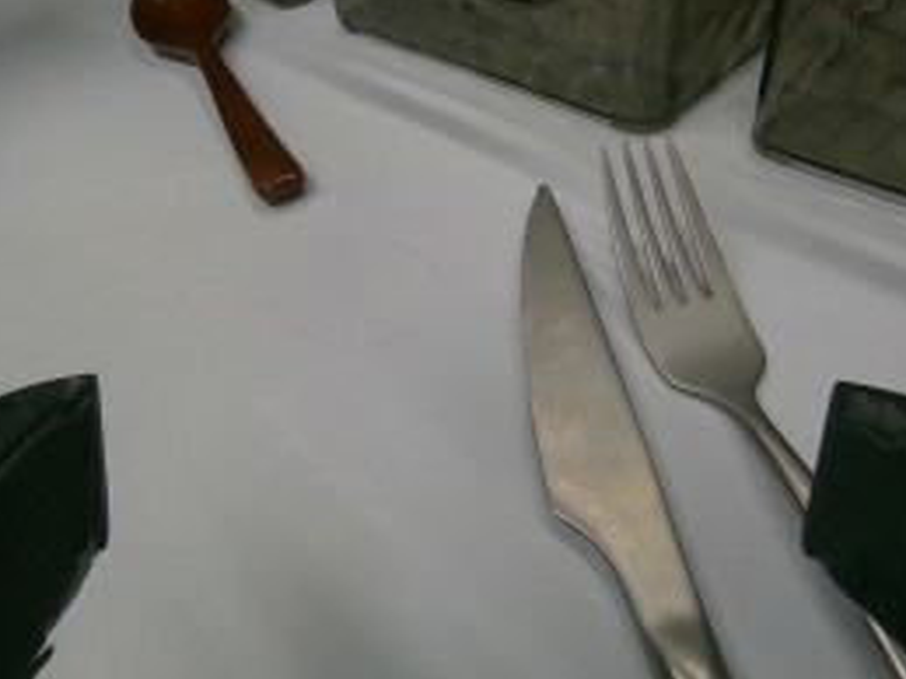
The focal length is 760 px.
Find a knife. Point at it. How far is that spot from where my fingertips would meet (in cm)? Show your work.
Where the fingertips would meet: at (436, 391), depth: about 11.2 cm
Knife: at (606, 495), depth: about 14.5 cm
Forward = object depth - fingertip depth = 14.5 - 11.2 = 3.3 cm
Right of the fingertips: about 3.5 cm
Down from the fingertips: about 2.2 cm
Distance = sqrt(forward^2 + right^2 + down^2) = sqrt(3.3^2 + 3.5^2 + 2.2^2) = 5.3 cm
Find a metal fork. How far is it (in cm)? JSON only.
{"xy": [701, 337], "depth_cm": 17.1}
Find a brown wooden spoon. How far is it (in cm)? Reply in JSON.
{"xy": [180, 1], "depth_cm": 30.5}
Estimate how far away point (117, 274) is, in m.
0.219
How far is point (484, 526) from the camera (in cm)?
14.6
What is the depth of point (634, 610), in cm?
13.0
